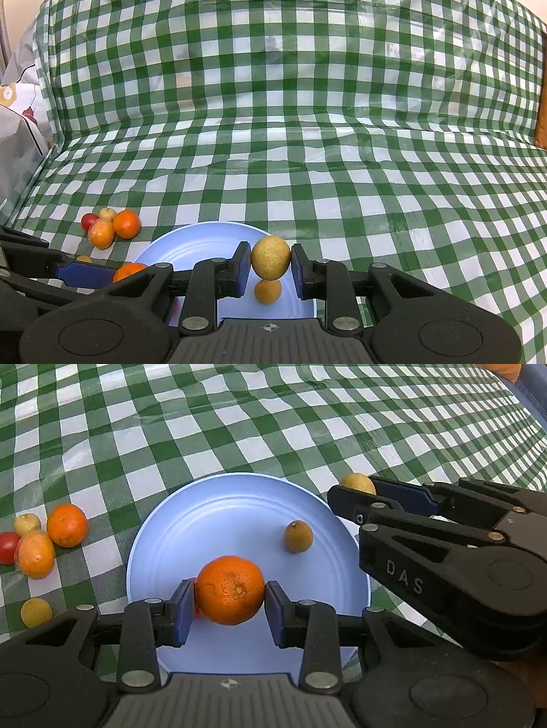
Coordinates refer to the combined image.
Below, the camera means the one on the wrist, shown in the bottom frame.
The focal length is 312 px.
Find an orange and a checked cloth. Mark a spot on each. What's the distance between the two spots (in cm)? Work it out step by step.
Orange: at (229, 590), depth ~ 13.7 cm
Checked cloth: at (239, 400), depth ~ 37.0 cm
Difference in the image plane ~ 17.4 cm
Depth difference = 37.0 - 13.7 = 23.3 cm
Straight-line distance = sqrt(difference in the image plane**2 + depth difference**2) = sqrt(17.4**2 + 23.3**2) = 29.1 cm
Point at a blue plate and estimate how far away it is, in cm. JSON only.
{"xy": [239, 509], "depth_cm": 28.7}
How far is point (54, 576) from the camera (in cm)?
23.8
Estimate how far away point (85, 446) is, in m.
0.30
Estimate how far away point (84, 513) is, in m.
0.25
